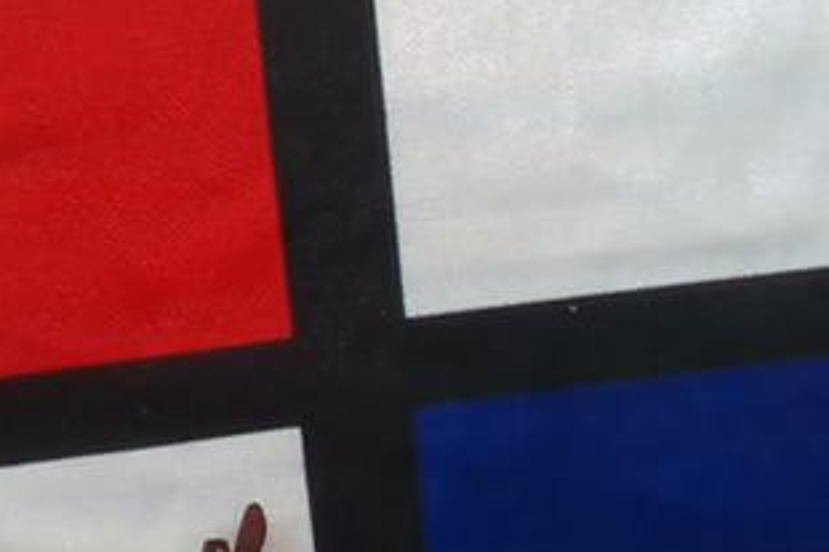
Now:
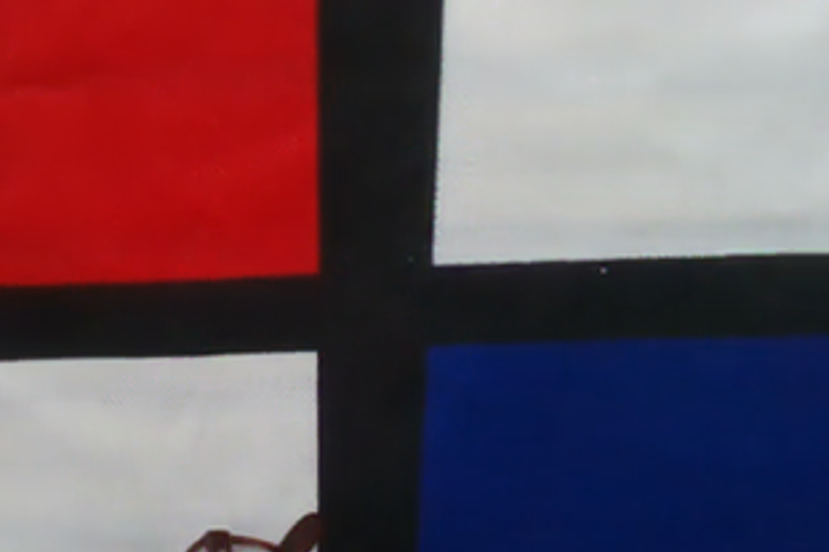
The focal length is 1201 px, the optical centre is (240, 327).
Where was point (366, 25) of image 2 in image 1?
[310, 80]
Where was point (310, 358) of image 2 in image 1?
[294, 436]
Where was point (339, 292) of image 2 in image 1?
[315, 356]
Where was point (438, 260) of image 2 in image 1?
[410, 312]
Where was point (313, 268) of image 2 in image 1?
[285, 332]
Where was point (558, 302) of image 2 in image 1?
[537, 347]
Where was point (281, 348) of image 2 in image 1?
[262, 426]
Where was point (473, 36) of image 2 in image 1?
[411, 82]
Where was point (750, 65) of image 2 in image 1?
[671, 91]
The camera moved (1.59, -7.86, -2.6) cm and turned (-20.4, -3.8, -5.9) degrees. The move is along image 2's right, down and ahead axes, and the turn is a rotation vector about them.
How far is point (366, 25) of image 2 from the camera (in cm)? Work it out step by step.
Match in image 1: (310, 80)
Lens distortion: small
Without the rotation = (310, 80) rotated by (20.4, 3.8, 5.9) degrees = (462, -412)
Disparity in y = -412 - 25 = -437 px
Pixels from centre = -412 - 327 = -739 px
Depth = (focal length * move down - pixels from centre * move ahead) / disparity = (1201 * (-7.86) - (-739) * (-2.6)) / (-437) = (-9439.86 - 1921.4) / (-437) = -11361.26 / (-437) = 26.0 cm
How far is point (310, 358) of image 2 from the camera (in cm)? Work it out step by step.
Match in image 1: (294, 436)
Lens distortion: small
Without the rotation = (294, 436) rotated by (20.4, 3.8, 5.9) degrees = (389, 10)
Disparity in y = 10 - 358 = -348 px
Pixels from centre = 10 - 327 = -317 px
Depth = (focal length * move down - pixels from centre * move ahead) / disparity = (1201 * (-7.86) - (-317) * (-2.6)) / (-348) = (-9439.86 - 824.2) / (-348) = -10264.06 / (-348) = 29.5 cm
